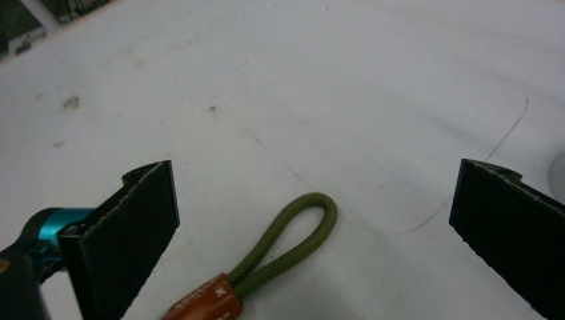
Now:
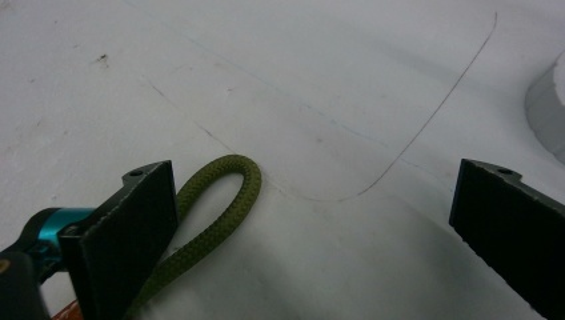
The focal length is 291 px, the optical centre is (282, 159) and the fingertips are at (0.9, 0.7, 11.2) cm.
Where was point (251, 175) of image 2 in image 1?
[331, 209]
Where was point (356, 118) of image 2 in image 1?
[409, 173]
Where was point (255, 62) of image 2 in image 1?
[330, 122]
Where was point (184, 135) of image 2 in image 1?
[277, 174]
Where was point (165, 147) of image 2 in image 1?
[262, 182]
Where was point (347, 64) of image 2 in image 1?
[402, 130]
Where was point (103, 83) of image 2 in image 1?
[213, 128]
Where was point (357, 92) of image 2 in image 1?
[411, 153]
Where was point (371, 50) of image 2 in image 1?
[422, 120]
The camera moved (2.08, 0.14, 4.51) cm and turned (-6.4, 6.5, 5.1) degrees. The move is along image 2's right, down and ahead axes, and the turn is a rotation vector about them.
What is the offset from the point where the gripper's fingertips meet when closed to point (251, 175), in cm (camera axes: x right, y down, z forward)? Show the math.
Match in image 1: (331, 209)
Lens distortion: small
Without the rotation = (331, 209) rotated by (6.4, -6.5, -5.1) degrees = (300, 173)
Disparity in x = 300 − 251 = 49 px
Pixels from centre = 300 − 282 = 18 px
Depth = (focal length × move right − pixels from centre × move ahead) ÷ disparity = (291 × 2.08 − 18 × 4.51) ÷ 49 = (605.28 − 81.18) ÷ 49 = 524.1 ÷ 49 = 10.7 cm
Right of the camera = (x − centre x) × depth ÷ focal length = (251 − 282) × 10.7 ÷ 291 = -1.1 cm
Down from the camera = (y − centre y) × depth ÷ focal length = (175 − 159) × 10.7 ÷ 291 = 0.6 cm
Offset = (right, down, depth) − fingertips = (-1.1, 0.6, 10.7) − (0.9, 0.7, 11.2) = (-2.0, -0.1, -0.5) cm
Between the fingers? maybe
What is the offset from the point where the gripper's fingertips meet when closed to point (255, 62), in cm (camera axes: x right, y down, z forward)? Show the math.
Match in image 1: (330, 122)
Lens distortion: small
Without the rotation = (330, 122) rotated by (6.4, -6.5, -5.1) degrees = (292, 86)
Disparity in x = 292 − 255 = 37 px
Pixels from centre = 292 − 282 = 10 px
Depth = (focal length × move right − pixels from centre × move ahead) ÷ disparity = (291 × 2.08 − 10 × 4.51) ÷ 37 = (605.28 − 45.1) ÷ 37 = 560.18 ÷ 37 = 15.1 cm
Right of the camera = (x − centre x) × depth ÷ focal length = (255 − 282) × 15.1 ÷ 291 = -1.4 cm
Down from the camera = (y − centre y) × depth ÷ focal length = (62 − 159) × 15.1 ÷ 291 = -5.0 cm
Offset = (right, down, depth) − fingertips = (-1.4, -5.0, 15.1) − (0.9, 0.7, 11.2) = (-2.3, -5.7, 3.9) cm
Between the fingers? no
